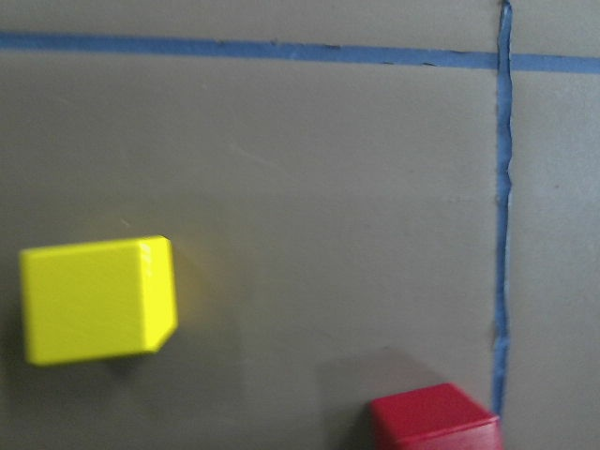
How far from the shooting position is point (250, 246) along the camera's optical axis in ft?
0.791

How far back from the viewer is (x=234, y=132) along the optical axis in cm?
24.1

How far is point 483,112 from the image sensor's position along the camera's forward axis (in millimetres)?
258

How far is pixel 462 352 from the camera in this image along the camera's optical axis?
0.836 feet

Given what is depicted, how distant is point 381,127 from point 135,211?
0.473 ft

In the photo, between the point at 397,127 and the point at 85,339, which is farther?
the point at 397,127

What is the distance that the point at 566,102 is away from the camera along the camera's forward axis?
0.869ft

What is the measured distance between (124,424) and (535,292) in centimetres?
24.5

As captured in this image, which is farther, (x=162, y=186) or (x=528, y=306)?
(x=528, y=306)

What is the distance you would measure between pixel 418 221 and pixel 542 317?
0.096 meters

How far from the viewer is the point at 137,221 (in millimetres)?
234

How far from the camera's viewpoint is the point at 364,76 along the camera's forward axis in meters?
0.250

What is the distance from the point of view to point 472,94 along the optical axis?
258 mm

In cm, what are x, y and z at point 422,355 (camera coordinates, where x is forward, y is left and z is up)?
(25.2, -7.0, -7.4)

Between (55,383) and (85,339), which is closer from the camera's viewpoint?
(85,339)

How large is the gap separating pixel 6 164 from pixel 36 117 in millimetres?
29

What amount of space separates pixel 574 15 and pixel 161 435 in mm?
345

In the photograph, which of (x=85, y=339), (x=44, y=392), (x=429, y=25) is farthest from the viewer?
(x=429, y=25)

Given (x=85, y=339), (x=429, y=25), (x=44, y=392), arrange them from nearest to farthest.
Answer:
1. (x=85, y=339)
2. (x=44, y=392)
3. (x=429, y=25)

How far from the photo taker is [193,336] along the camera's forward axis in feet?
0.776

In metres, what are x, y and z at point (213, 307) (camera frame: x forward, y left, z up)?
(0.238, 0.048, -0.043)

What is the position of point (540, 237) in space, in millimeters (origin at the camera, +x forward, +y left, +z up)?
(262, -144, -6)

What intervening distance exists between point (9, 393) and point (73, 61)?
178mm
